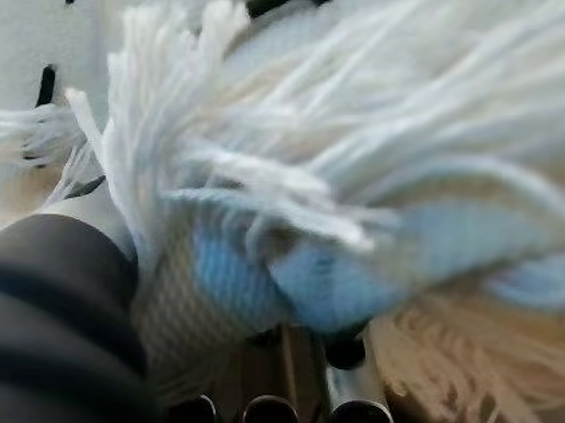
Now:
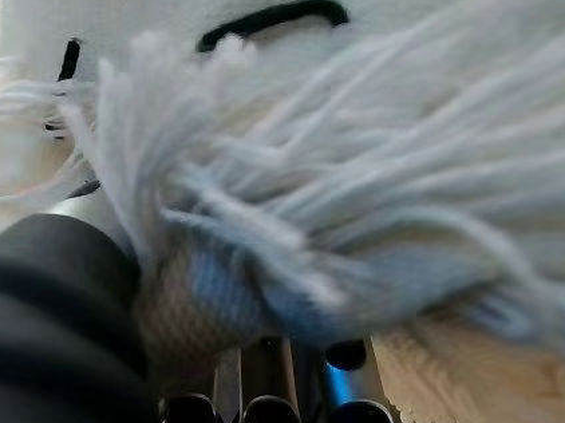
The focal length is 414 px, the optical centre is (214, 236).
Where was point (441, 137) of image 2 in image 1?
moved
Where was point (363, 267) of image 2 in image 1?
moved
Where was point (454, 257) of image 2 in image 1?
moved
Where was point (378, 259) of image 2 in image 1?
moved
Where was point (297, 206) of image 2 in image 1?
moved
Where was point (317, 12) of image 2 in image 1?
moved
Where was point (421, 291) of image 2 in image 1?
moved
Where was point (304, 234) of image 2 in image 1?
moved
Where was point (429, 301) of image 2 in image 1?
moved
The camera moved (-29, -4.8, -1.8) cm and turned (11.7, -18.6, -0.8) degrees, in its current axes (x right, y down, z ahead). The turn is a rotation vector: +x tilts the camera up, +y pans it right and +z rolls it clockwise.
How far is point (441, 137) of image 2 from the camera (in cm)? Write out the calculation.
Match in image 1: it moved, so can't triangulate
Depth by eye: about 6.8 cm
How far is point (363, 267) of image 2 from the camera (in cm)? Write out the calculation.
Match in image 1: it moved, so can't triangulate
Depth by eye: about 7.0 cm
